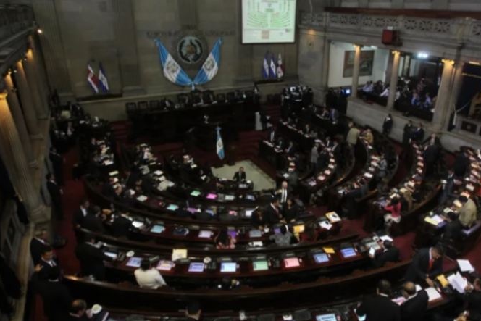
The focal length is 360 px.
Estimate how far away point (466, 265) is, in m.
7.336
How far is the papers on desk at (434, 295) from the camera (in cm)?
675.8
